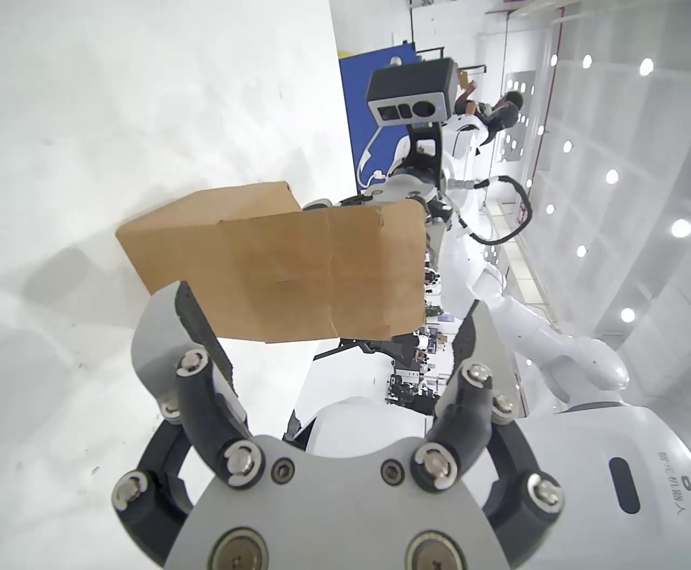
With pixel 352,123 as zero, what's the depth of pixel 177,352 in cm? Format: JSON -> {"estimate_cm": -122.8}
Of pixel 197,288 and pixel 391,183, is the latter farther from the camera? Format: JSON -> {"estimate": true}
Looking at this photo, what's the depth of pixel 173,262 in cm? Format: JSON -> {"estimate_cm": 15.1}
